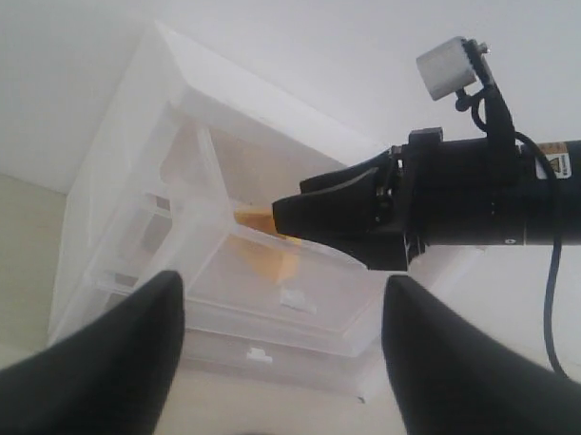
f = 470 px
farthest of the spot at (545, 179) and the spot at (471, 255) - The spot at (471, 255)
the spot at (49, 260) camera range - 464 millimetres
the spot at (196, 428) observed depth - 381 millimetres
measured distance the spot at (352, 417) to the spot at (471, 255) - 208 millimetres
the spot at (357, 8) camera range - 499 millimetres
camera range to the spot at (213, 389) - 425 millimetres
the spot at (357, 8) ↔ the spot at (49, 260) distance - 409 millimetres
